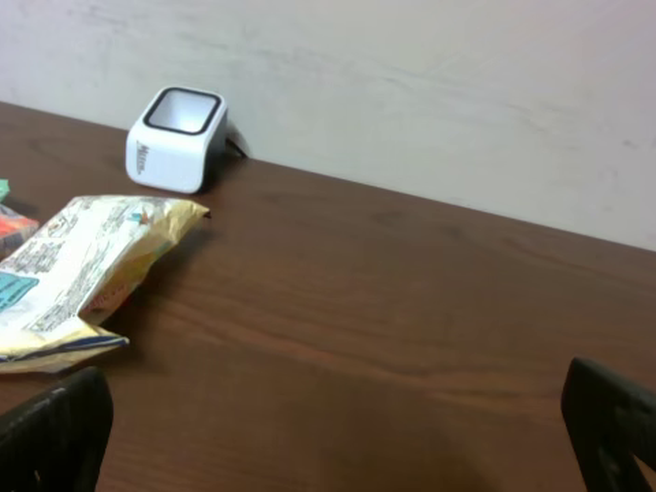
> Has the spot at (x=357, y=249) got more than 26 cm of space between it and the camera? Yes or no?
yes
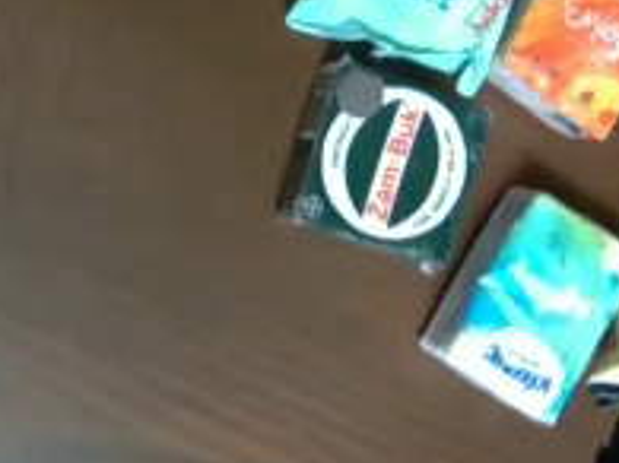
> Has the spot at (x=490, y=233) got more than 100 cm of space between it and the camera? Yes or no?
no
